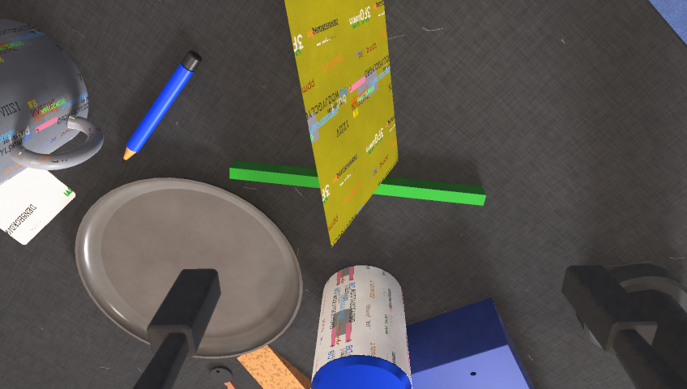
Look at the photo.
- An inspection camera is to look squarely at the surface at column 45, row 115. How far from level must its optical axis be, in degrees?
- 0 deg
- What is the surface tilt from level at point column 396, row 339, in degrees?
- 90 deg
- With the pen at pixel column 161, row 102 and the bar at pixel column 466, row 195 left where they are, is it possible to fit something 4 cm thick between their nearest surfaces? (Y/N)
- Y
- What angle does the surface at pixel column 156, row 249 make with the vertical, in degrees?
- 90 deg
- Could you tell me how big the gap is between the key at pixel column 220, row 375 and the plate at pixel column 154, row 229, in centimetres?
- 3 cm
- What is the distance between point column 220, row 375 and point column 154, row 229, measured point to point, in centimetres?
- 19 cm
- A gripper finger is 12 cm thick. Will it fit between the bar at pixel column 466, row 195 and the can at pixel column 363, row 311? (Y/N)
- N
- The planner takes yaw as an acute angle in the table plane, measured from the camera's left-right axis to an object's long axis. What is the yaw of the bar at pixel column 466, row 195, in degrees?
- 5 deg
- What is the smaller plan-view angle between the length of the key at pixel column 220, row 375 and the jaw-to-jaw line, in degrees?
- 78 deg
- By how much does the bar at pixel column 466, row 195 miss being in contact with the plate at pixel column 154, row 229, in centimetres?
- 1 cm
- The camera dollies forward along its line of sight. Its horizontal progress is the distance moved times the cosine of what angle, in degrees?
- 61 deg
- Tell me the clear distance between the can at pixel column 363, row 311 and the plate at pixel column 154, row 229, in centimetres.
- 2 cm
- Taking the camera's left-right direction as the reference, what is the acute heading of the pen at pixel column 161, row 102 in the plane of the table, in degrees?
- 49 deg
